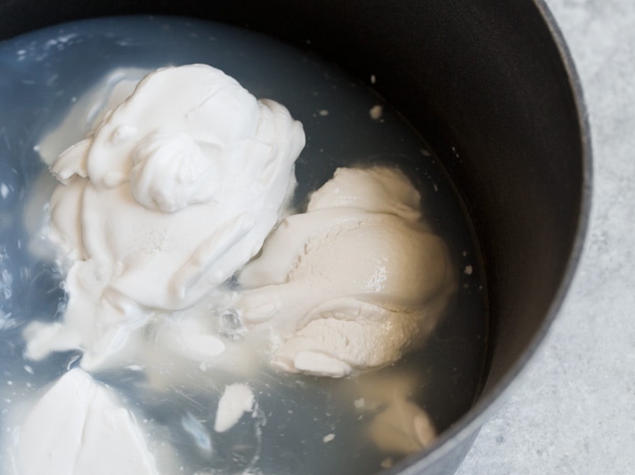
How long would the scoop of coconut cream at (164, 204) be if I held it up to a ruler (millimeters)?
I'd put the scoop of coconut cream at (164, 204) at 83 millimeters.
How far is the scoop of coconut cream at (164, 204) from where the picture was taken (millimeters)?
Looks like 385 millimeters.
